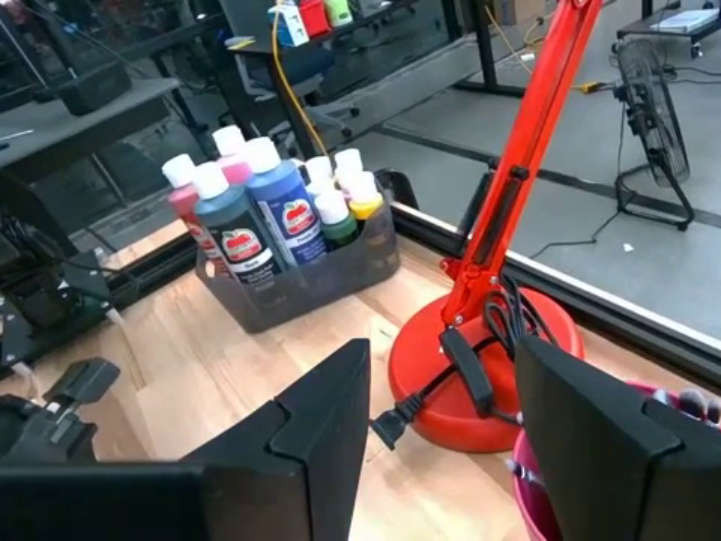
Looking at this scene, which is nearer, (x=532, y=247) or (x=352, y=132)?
(x=532, y=247)

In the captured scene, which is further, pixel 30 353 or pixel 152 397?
pixel 30 353

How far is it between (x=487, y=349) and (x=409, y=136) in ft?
9.206

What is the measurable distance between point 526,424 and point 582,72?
10.979 feet

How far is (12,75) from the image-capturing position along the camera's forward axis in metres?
3.090

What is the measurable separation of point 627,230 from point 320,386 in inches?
74.26

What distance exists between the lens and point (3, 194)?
852 millimetres

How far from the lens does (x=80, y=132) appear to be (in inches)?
36.81

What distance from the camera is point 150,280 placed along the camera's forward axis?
646 mm

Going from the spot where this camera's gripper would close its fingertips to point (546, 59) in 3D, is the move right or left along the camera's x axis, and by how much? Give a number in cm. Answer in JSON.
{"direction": "right", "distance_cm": 9.6}

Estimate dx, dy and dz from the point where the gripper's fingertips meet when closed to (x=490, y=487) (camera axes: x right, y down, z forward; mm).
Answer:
(61, 118, 192)

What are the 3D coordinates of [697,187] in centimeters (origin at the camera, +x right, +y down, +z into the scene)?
(129.2, -32.0, 174.8)

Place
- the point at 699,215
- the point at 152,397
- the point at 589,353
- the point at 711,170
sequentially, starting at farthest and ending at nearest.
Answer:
the point at 711,170 > the point at 699,215 > the point at 152,397 > the point at 589,353

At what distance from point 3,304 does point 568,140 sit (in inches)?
92.16

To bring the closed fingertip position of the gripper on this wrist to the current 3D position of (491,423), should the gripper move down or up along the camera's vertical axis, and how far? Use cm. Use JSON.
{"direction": "down", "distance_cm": 8.0}

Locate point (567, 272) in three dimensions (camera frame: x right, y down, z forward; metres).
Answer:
(0.715, 0.008, 1.628)

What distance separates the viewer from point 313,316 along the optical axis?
0.498 m

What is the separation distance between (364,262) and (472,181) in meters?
1.943

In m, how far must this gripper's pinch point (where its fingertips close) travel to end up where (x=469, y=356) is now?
0.215

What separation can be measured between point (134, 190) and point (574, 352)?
3.789 metres

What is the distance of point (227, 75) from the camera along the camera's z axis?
3318 mm

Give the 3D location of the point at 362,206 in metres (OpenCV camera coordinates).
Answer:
(0.003, -0.062, 0.474)

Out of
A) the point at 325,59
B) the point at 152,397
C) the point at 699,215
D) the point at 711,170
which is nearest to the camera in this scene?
the point at 152,397

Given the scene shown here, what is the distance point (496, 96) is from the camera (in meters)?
3.048

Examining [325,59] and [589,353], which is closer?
[589,353]

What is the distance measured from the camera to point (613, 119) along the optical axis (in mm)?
2368

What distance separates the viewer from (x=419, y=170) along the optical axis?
2.568 m
